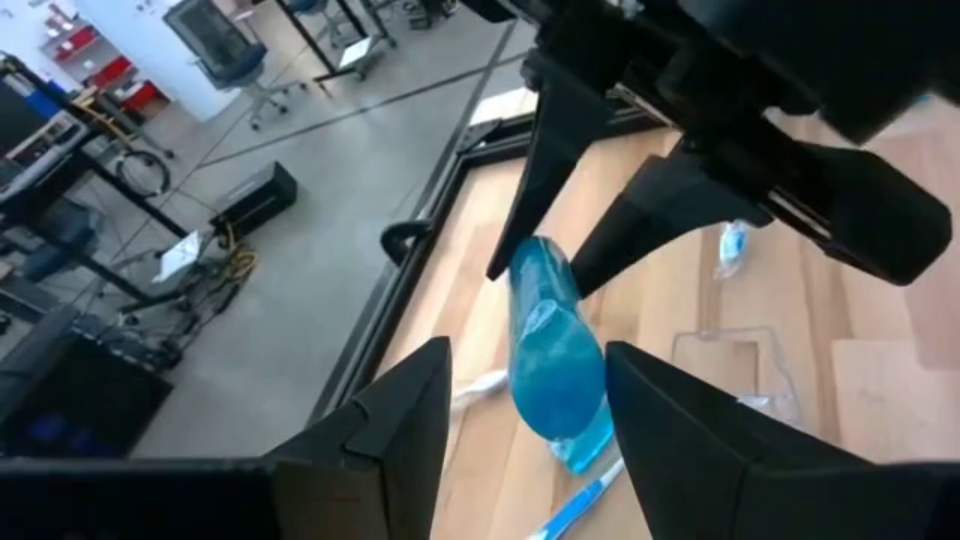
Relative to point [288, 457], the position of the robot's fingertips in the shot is higher.
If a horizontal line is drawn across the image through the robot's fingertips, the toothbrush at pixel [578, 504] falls below it.
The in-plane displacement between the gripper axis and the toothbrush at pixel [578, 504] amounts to 0.05m to the right and 0.21m down.
